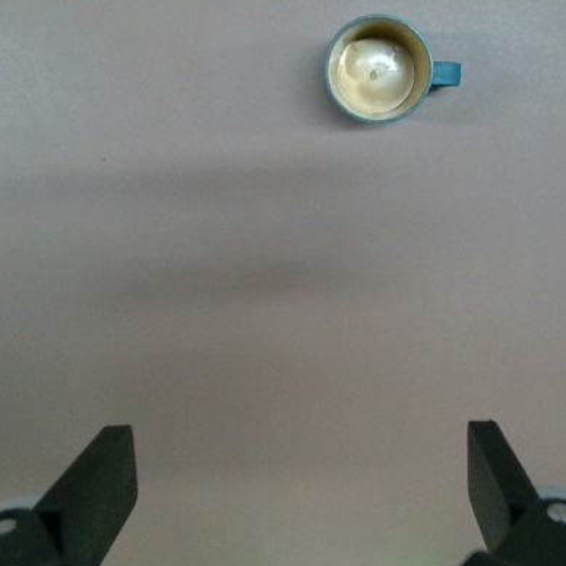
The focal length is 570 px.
Input: how wide the cup is?
Output: 90 mm.
Input: What's the camera's distance to the cup?
Output: 510 mm.
